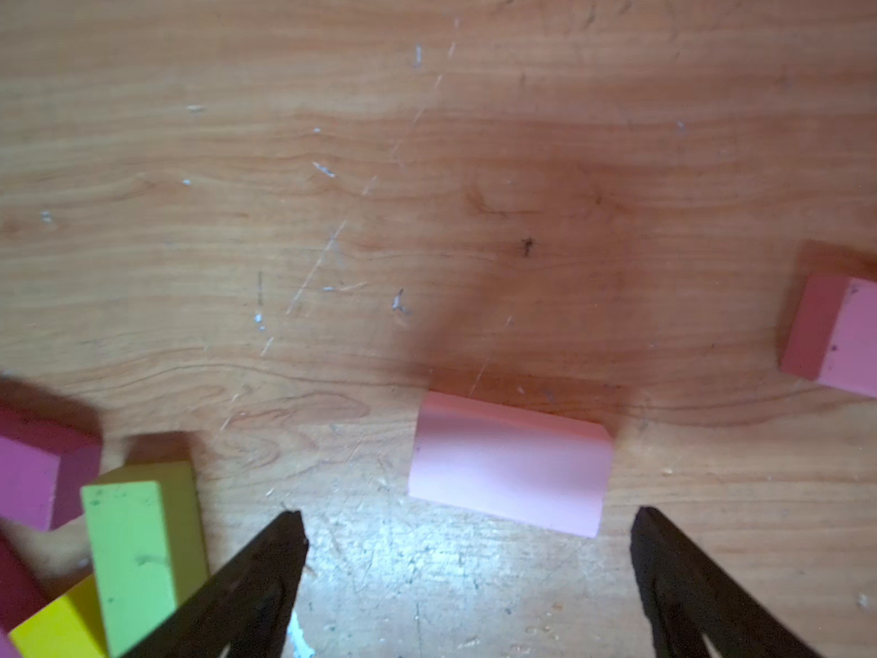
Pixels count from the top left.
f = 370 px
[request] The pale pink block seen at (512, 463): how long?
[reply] approximately 2.3 inches
